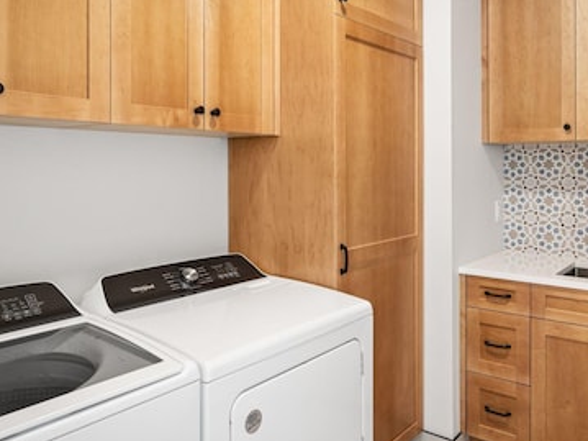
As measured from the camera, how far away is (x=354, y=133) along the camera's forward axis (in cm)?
195

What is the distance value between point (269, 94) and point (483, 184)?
4.12 feet

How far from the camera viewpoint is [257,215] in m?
2.14

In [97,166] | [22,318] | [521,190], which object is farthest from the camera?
[521,190]

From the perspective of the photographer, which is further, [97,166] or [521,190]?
[521,190]

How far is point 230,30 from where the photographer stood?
183 cm

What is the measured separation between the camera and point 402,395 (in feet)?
7.48

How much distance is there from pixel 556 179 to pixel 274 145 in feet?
5.20

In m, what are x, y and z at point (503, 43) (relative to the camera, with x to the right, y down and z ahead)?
(1.06, -0.89, 2.45)

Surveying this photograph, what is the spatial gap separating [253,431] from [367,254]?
0.89m

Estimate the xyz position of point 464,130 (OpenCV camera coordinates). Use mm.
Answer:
(806, -426, 2347)

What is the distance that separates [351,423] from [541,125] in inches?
64.6

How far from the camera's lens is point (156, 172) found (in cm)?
201

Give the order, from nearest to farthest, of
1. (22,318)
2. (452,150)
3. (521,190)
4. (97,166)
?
(22,318) → (97,166) → (452,150) → (521,190)

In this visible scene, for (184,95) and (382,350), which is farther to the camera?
(382,350)

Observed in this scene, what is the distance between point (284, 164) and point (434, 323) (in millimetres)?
1039

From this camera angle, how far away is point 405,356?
2.30m

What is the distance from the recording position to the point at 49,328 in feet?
4.93

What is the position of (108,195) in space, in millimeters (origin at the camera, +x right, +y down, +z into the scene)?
(-631, -91, 1885)

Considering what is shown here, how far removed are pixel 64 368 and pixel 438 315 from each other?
1584 millimetres

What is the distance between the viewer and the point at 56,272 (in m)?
1.79

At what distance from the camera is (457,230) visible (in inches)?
91.4
